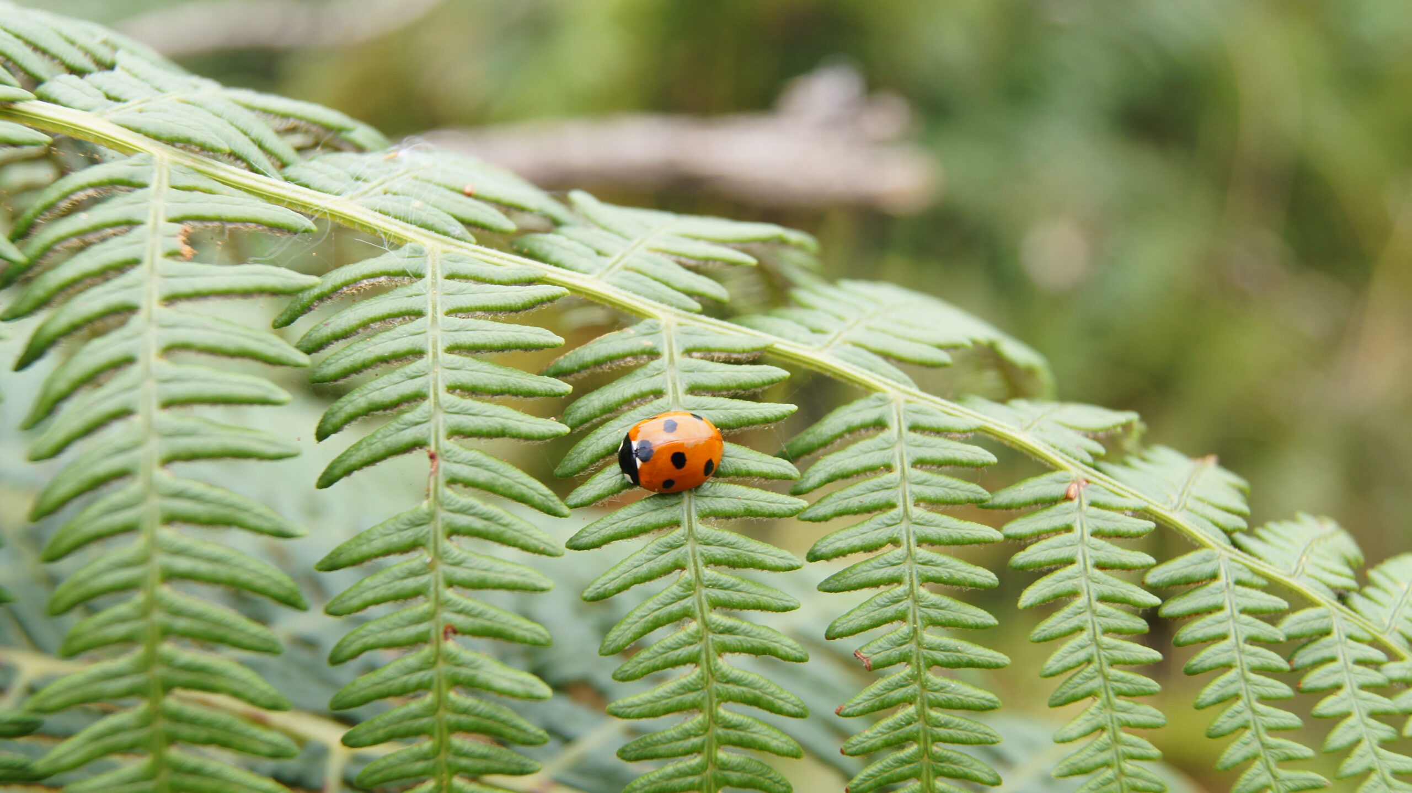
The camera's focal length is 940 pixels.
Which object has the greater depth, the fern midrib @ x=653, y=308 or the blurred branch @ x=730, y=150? blurred branch
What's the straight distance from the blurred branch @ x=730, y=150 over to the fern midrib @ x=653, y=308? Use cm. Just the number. 11.3
